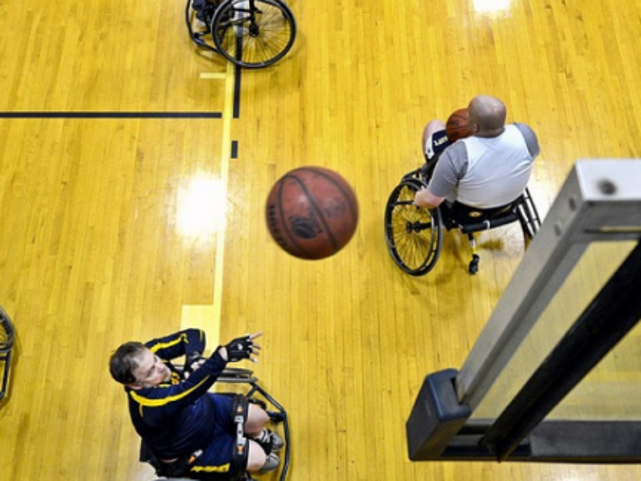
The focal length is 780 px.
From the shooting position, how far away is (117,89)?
5.68 metres

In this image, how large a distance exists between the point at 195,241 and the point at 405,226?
1365 mm

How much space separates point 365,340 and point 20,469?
83.1 inches

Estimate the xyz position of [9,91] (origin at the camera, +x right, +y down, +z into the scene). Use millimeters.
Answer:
(-2304, -1105, 5659)

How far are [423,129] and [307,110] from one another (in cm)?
84

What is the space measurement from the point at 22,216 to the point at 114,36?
66.4 inches

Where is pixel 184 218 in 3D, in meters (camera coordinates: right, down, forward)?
(-0.90, -0.14, 5.14)

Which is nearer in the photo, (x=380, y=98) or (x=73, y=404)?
(x=73, y=404)

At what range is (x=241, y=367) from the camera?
4591 millimetres

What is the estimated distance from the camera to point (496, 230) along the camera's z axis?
510 cm

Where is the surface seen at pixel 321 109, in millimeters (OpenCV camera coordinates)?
(4, -946, 5592)

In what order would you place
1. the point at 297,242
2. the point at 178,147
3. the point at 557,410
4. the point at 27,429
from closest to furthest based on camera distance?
the point at 557,410
the point at 297,242
the point at 27,429
the point at 178,147

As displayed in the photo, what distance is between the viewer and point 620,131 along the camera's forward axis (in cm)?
553

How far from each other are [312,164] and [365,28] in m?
1.32

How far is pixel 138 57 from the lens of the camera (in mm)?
5840

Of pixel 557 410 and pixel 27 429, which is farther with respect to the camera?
pixel 27 429

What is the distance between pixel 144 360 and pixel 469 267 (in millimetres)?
2321

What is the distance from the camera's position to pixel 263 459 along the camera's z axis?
13.4 ft

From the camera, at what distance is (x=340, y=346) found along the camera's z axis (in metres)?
4.71

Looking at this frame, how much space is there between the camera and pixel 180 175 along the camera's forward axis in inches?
209

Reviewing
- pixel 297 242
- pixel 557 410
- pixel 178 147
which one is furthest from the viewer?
pixel 178 147

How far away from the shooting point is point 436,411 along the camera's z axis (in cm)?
191

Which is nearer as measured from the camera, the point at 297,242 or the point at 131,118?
the point at 297,242
